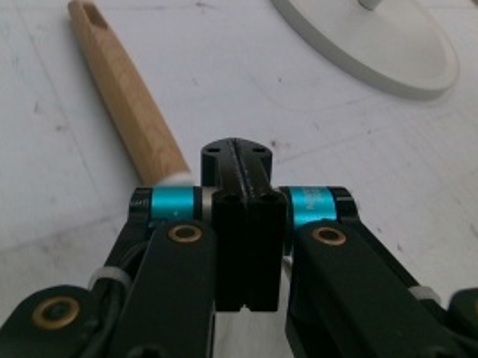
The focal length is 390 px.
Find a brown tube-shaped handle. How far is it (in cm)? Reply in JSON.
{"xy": [129, 104], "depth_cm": 17.3}
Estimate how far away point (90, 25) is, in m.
0.197
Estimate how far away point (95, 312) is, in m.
0.052
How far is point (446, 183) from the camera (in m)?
0.267
